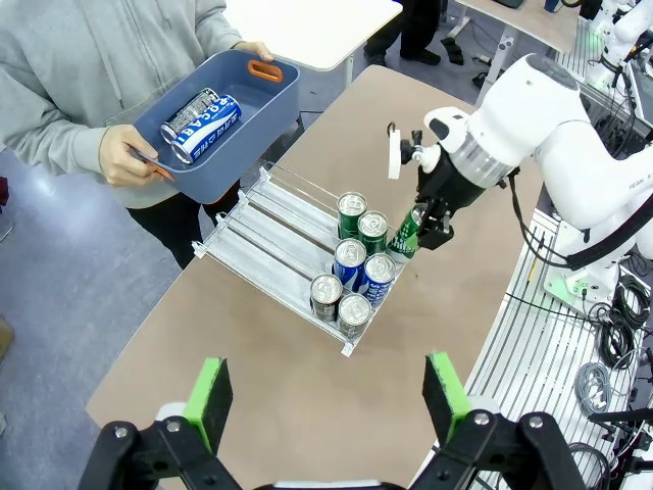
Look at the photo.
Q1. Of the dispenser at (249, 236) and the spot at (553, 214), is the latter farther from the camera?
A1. Yes

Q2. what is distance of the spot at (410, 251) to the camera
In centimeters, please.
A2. 60.9 cm

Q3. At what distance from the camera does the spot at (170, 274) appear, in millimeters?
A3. 1677 mm

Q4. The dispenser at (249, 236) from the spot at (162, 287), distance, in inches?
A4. 44.0 in

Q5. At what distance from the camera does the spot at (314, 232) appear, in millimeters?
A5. 760 mm

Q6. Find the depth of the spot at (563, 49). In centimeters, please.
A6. 118.5 cm

